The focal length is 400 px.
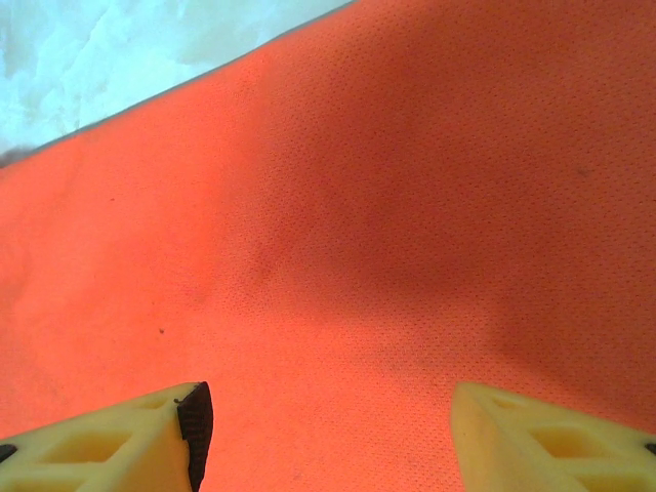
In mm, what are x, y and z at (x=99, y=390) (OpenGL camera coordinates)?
(-106, -65, -185)

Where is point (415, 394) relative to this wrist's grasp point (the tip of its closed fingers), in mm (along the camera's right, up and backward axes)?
(25, -7, -26)

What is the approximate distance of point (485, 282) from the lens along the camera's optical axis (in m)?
0.109

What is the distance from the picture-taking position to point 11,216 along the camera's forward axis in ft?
0.701

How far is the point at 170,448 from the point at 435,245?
0.081m

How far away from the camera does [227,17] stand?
14.5 cm

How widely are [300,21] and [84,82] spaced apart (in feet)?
0.375

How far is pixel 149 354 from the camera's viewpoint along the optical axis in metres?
0.169

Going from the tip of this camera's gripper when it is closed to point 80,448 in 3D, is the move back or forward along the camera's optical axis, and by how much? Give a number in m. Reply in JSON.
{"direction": "back", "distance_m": 0.023}

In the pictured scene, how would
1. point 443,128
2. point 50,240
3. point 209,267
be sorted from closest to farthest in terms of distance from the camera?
1. point 443,128
2. point 209,267
3. point 50,240

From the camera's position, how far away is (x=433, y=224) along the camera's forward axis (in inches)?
4.49

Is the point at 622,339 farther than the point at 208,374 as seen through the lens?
No

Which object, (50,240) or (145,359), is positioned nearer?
(145,359)

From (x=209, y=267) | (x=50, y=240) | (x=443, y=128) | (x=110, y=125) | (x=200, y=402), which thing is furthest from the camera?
(x=50, y=240)

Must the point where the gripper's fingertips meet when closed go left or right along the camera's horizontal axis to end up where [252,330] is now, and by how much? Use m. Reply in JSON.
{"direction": "left", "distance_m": 0.028}

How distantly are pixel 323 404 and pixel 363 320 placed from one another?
0.033 m

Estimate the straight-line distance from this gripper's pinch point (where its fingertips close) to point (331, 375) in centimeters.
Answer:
3.9

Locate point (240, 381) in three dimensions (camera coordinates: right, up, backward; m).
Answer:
(-0.032, -0.048, -0.148)

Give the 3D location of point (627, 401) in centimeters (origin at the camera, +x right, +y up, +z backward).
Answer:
(7.1, -3.6, -9.5)

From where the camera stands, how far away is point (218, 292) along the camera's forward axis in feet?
0.495

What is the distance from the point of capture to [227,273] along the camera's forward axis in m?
0.149

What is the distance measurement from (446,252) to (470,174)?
0.022 meters

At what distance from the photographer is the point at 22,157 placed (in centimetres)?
20.7

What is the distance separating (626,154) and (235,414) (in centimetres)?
14.6

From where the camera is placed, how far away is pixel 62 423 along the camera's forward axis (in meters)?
0.071

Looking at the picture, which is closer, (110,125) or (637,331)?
(637,331)
